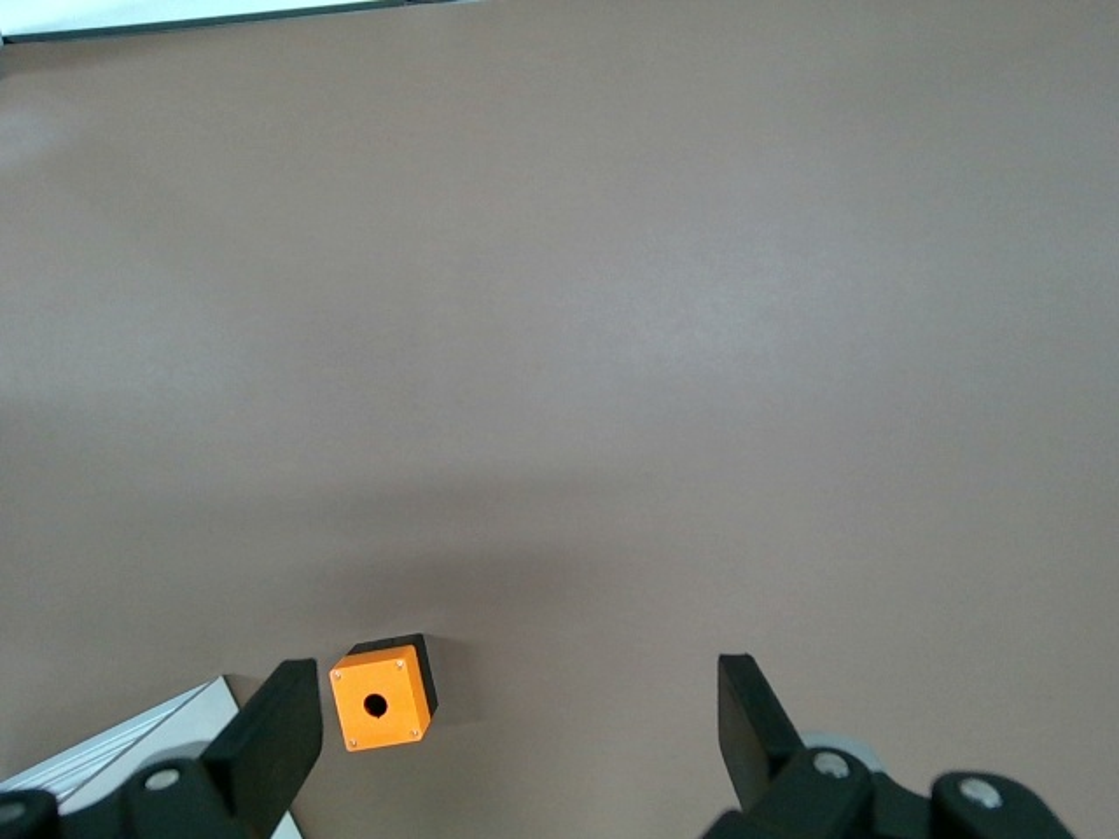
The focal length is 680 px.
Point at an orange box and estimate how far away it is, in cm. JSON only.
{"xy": [382, 682], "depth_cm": 60.3}
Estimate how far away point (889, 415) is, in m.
0.618
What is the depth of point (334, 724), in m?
0.673
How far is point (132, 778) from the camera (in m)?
0.103
